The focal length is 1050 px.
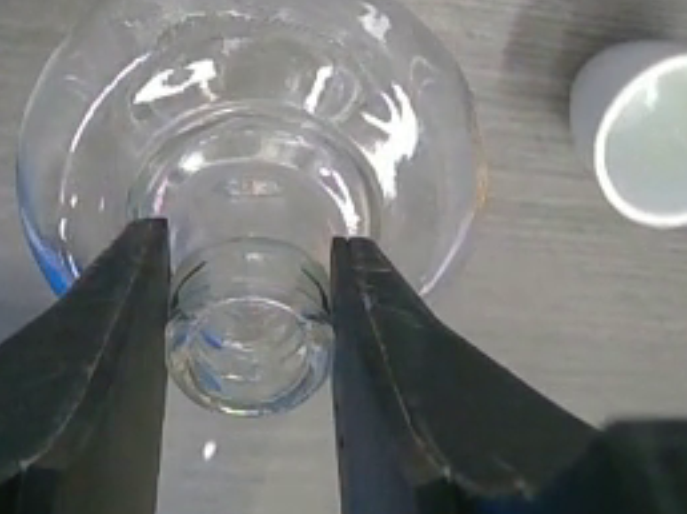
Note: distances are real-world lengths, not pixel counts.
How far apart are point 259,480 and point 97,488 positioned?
9.89 inches

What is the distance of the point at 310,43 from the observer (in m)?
0.15

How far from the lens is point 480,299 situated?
0.31 metres

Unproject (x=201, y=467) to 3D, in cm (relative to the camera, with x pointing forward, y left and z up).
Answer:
(32.2, 4.4, -6.3)

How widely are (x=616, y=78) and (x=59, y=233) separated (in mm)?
152

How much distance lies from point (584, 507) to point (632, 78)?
0.728ft

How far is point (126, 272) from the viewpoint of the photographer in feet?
0.40

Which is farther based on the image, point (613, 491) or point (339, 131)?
point (339, 131)

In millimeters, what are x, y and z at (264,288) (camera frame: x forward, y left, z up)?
(133, 10, -4)

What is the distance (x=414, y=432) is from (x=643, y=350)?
269mm

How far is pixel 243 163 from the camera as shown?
0.482 feet

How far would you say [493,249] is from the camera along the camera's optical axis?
0.31 metres

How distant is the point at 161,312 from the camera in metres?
0.13

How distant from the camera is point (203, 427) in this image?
12.44 inches

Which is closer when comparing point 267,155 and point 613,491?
point 613,491

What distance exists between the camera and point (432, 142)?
0.16 meters

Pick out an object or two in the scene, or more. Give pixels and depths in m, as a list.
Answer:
- flask (251, 121): 0.149 m

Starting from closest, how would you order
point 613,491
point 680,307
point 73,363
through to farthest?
point 613,491
point 73,363
point 680,307
